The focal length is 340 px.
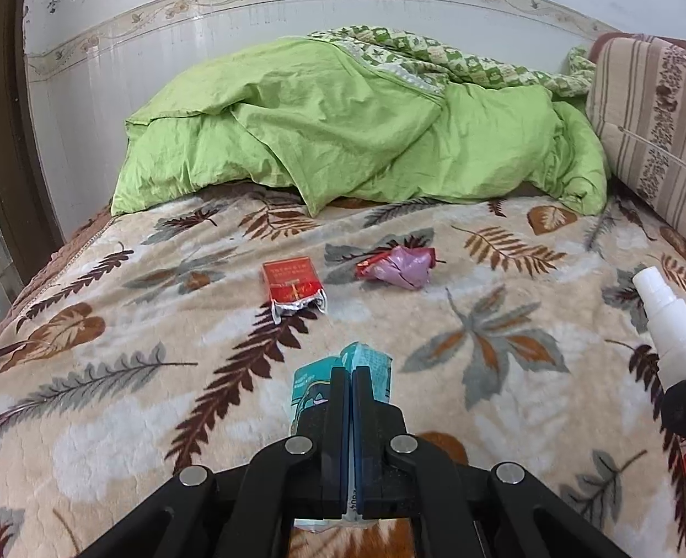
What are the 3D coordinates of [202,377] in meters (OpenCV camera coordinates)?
(-0.120, 0.082, 0.262)

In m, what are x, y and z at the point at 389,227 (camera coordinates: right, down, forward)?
(0.068, -0.075, 0.492)

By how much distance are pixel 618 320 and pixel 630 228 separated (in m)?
0.35

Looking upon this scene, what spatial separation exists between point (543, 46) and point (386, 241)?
96.4 cm

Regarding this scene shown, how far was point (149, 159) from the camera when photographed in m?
0.57

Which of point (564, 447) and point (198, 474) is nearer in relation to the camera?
point (198, 474)

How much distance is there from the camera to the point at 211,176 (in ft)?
1.73

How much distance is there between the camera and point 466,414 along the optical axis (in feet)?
0.73

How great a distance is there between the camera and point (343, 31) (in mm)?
685

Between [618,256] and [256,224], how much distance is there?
0.58 m

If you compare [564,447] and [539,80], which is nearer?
[564,447]

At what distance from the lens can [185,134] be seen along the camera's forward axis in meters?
0.55

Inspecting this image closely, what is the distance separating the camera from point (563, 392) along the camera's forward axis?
0.741 ft

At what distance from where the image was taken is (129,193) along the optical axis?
58.9 centimetres

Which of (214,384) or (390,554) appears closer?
(390,554)

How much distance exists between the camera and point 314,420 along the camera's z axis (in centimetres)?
9.1

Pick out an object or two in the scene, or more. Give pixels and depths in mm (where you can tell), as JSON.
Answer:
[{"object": "flat teal packet", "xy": [371, 360]}, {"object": "leaf-patterned blanket", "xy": [490, 274], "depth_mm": 381}, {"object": "red cigarette pack", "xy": [293, 285], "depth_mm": 345}, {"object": "green quilt", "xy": [363, 142], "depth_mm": 533}]

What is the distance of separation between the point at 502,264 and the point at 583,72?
0.80 metres
